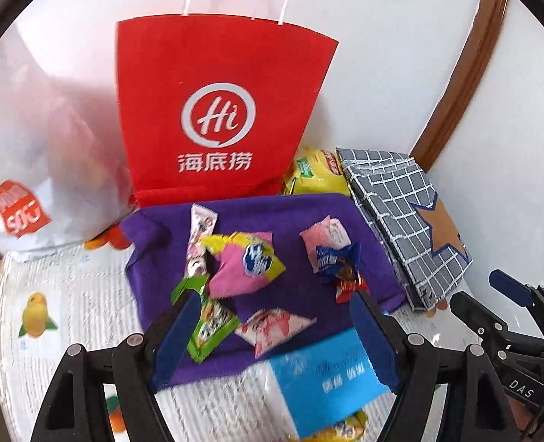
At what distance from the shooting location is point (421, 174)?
457 millimetres

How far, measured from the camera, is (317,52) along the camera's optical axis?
201 millimetres

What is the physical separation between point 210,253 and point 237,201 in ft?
0.290

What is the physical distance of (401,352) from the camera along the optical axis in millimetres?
62

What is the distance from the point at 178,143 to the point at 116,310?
0.697 ft

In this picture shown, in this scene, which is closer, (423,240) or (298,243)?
(298,243)

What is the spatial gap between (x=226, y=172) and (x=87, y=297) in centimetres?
24.9

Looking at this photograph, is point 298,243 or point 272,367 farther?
point 298,243

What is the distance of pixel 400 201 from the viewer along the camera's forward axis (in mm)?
435

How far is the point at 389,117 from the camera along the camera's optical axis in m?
0.465

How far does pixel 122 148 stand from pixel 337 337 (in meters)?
0.399

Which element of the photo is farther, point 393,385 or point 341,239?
point 341,239

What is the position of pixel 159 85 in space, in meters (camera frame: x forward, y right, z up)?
(0.184, -0.112, 0.136)

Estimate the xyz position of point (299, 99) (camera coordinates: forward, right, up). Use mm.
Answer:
(248, 32, 144)

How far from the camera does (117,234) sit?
281 mm

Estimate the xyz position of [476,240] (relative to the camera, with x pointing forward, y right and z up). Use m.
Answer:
(0.454, 0.558, -0.045)

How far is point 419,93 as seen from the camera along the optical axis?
1.387 feet

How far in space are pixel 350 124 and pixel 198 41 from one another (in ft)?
1.237

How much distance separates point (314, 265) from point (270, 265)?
0.088 metres

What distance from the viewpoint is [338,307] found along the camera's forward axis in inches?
11.20

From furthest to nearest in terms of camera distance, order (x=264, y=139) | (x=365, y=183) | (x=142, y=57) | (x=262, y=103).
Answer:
(x=365, y=183) → (x=264, y=139) → (x=262, y=103) → (x=142, y=57)

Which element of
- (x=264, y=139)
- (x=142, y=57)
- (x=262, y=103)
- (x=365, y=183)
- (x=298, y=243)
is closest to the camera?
(x=142, y=57)

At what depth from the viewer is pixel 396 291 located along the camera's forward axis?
0.944ft
